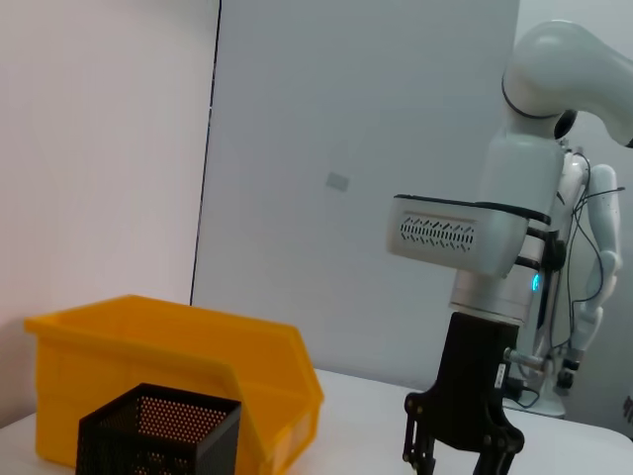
| depth reading for the plain light wall seen at column 356, row 147 | 82 cm |
| the surface at column 253, row 204 depth | 86 cm |
| the surface at column 107, row 320 depth (from camera) | 57 cm |
| camera-to-surface at column 430, row 345 distance | 82 cm |
| the surface at column 591, row 240 distance to camera | 233 cm |
| the surface at column 567, row 339 compared to the surface at column 413, row 37, nearer | the surface at column 413, row 37 |
| viewer distance to the surface at column 575, row 129 | 255 cm |
